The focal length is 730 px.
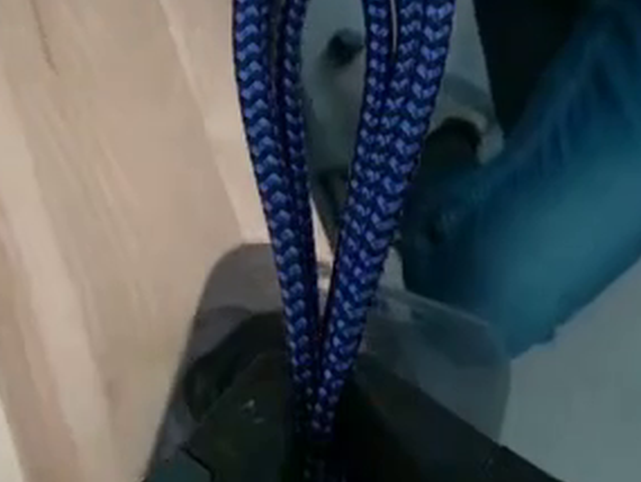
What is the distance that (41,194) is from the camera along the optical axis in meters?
0.366

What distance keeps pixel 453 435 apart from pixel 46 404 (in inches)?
12.17

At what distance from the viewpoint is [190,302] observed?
0.378 meters

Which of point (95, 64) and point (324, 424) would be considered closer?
point (324, 424)

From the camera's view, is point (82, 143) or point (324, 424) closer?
point (324, 424)

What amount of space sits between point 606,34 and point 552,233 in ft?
0.755

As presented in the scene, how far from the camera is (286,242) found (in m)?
0.098

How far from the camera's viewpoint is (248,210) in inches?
15.83

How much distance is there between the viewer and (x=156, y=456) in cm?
35.2

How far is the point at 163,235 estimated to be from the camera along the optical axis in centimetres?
38.3

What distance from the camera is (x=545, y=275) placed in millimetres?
640

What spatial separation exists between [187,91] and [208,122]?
2.1 cm

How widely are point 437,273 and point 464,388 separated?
30.0cm

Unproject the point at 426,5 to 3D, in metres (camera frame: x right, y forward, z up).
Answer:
(0.013, 0.092, 0.029)

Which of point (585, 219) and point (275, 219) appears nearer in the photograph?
point (275, 219)

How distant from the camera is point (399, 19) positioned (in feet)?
0.304

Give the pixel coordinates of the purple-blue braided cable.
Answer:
(336, 118)

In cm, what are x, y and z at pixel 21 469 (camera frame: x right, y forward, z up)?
(-14.2, 33.0, -10.8)
